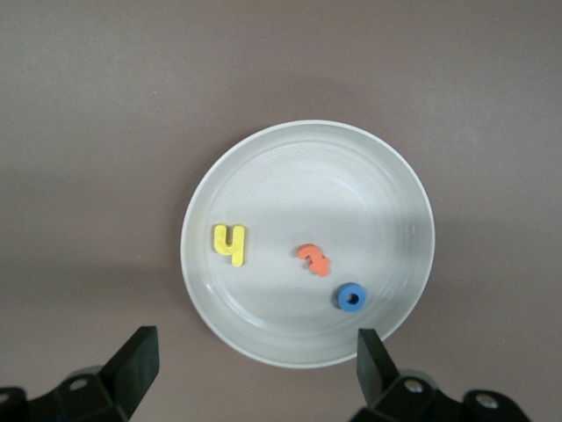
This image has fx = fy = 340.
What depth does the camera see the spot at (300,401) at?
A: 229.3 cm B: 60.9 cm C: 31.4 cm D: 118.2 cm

C

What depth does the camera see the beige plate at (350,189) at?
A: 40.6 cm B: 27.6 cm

B

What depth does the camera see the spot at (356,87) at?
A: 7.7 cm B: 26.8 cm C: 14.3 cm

B

